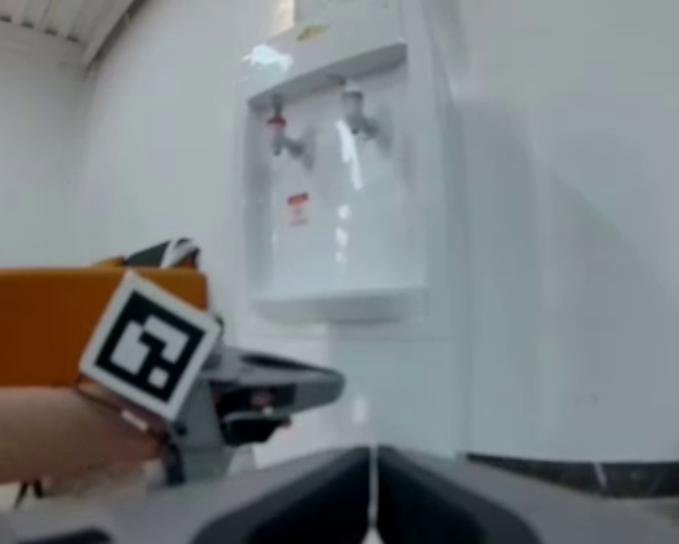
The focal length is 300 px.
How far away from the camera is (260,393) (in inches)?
7.86

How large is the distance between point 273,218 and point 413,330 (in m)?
0.251

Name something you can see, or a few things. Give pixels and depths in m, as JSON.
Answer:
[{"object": "dispenser", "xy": [336, 183], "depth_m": 0.375}]

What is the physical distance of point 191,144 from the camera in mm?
1052

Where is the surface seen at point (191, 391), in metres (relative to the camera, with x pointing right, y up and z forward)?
(-0.096, -0.074, 0.170)

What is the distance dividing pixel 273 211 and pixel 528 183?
0.442 metres

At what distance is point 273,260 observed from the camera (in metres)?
0.415

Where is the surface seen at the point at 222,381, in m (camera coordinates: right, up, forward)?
(-0.080, -0.072, 0.185)

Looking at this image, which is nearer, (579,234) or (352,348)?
(352,348)

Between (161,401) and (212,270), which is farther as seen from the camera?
(212,270)

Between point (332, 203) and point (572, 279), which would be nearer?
point (332, 203)

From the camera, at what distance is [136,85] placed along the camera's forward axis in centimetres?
149.2

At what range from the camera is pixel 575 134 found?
418mm

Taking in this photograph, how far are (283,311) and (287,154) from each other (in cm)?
22.3

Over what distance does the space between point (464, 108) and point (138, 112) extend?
1.711 metres

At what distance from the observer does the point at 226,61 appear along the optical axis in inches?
38.24

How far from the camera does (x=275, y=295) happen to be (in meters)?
0.356

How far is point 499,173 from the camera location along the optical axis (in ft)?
1.625
